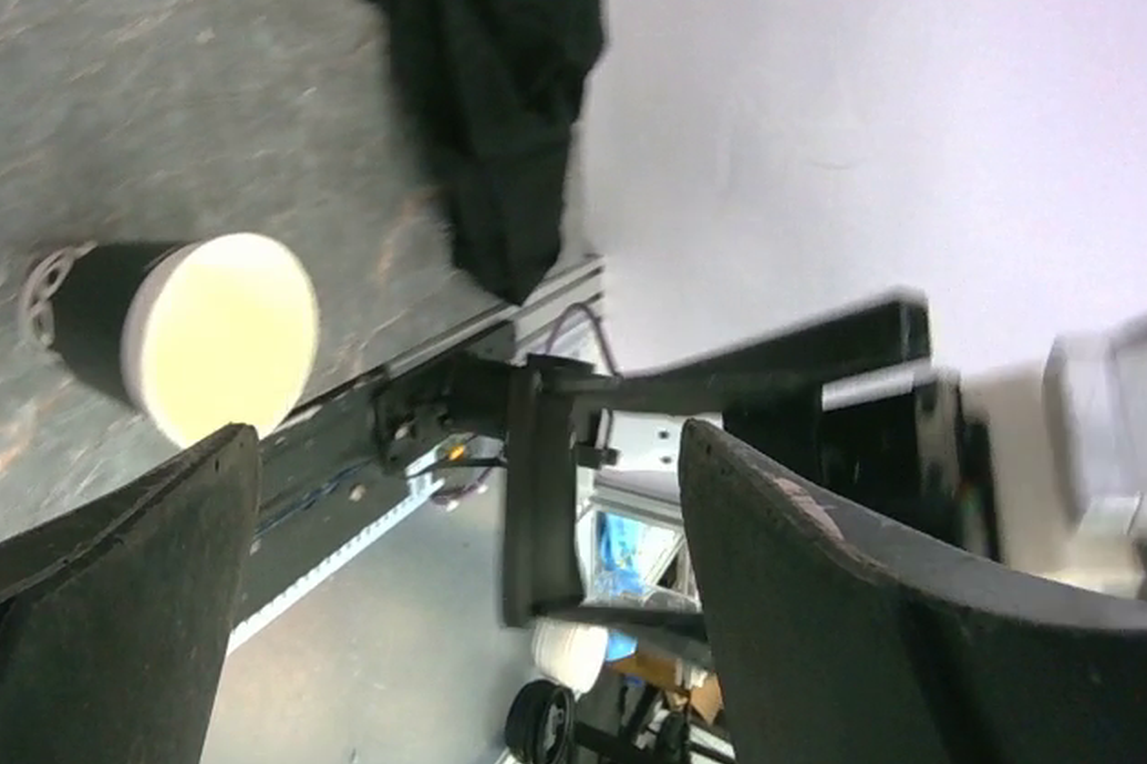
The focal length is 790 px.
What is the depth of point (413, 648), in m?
0.671
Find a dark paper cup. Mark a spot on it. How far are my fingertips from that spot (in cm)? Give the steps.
Where the fingertips would meet: pixel (465, 438), depth ≈ 14.9 cm
Dark paper cup: pixel (175, 323), depth ≈ 29.2 cm
Ahead = object depth - fingertip depth = 29.2 - 14.9 = 14.3 cm
Right of the fingertips ≈ -10.9 cm
Down from the fingertips ≈ -2.5 cm
Total distance = sqrt(ahead^2 + right^2 + down^2) = sqrt(14.3^2 + (-10.9)^2 + (-2.5)^2) = 18.2 cm
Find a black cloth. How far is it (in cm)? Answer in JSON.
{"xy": [493, 8], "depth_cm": 54.7}
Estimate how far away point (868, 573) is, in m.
0.078
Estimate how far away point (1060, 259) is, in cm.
66.7
